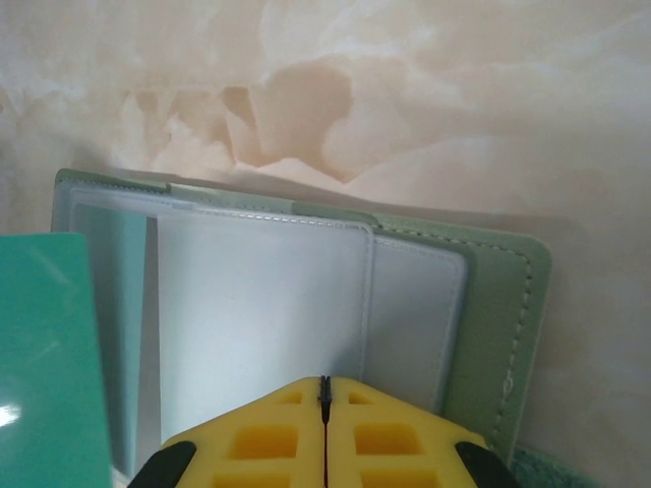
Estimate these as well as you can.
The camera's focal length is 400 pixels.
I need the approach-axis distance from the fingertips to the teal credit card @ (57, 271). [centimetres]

~2.6 cm

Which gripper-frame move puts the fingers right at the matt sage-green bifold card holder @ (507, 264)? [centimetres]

Right: 3.4 cm, up: 3.6 cm, back: 0.1 cm

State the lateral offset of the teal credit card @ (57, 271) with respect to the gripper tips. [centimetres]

Left: 7.4 cm

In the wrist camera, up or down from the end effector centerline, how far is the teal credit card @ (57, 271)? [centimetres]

Up: 1.9 cm

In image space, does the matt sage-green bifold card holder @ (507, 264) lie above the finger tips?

Yes

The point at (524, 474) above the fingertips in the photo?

No

